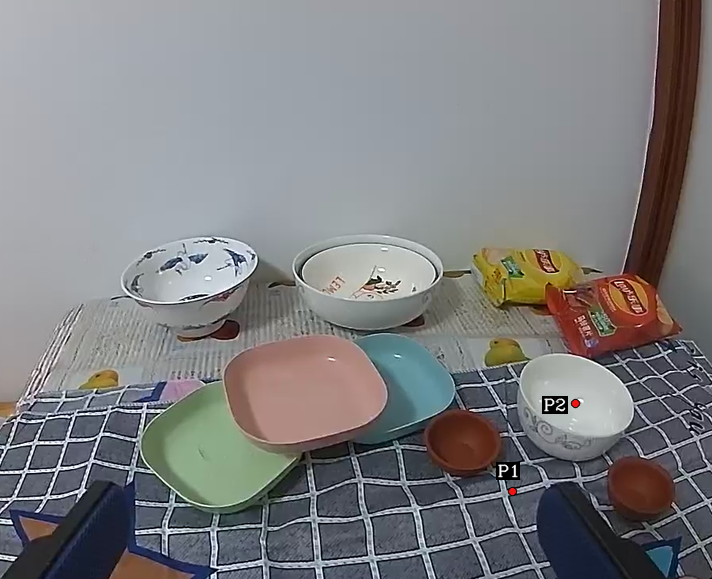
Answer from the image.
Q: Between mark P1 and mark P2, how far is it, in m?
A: 0.136 meters
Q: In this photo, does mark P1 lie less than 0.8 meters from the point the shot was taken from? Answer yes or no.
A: yes
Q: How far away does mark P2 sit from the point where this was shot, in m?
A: 0.470 meters
